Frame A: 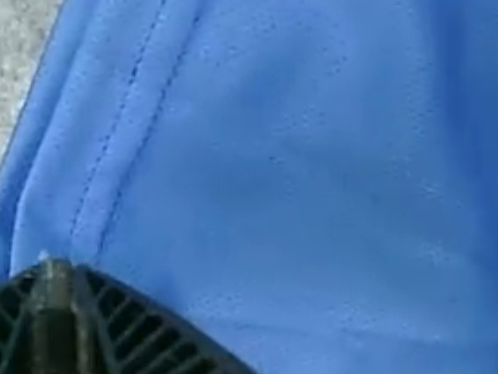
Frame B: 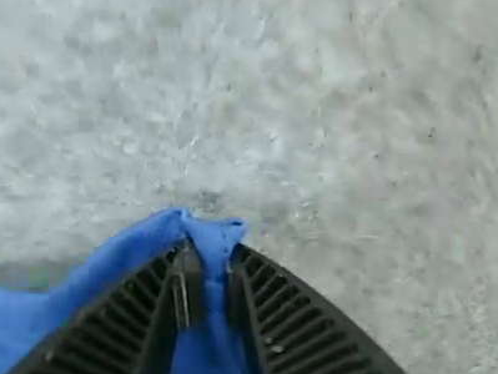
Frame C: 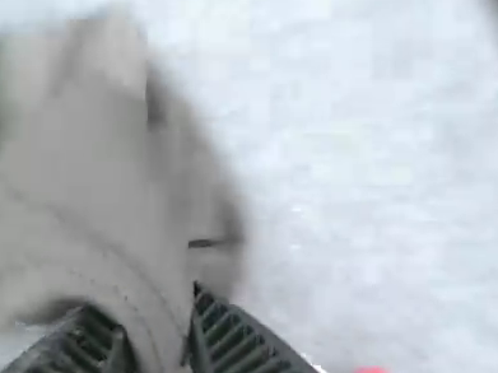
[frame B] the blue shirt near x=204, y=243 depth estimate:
12.3 centimeters
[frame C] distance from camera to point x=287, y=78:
36.6 centimeters
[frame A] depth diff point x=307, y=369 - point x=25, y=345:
6.0 centimeters
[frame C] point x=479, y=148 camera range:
42.1 centimeters
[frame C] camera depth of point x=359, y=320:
36.8 centimeters
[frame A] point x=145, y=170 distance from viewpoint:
15.2 centimeters
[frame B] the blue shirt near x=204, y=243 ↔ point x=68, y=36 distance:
5.1 centimeters
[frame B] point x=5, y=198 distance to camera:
11.7 centimeters
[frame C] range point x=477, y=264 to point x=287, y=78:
18.4 centimeters
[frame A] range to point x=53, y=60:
14.3 centimeters
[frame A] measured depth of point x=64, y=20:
14.3 centimeters
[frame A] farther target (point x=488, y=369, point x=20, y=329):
point x=488, y=369
